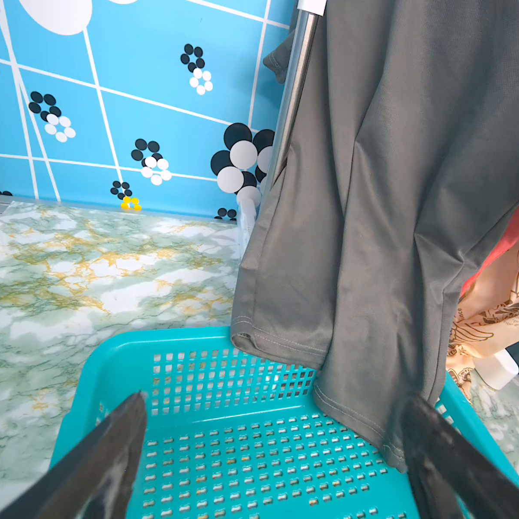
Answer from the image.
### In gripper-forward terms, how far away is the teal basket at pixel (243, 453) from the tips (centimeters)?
Around 12cm.

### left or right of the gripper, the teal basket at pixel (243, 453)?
Left.

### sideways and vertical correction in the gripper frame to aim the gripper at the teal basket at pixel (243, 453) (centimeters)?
Left 2cm, down 23cm.

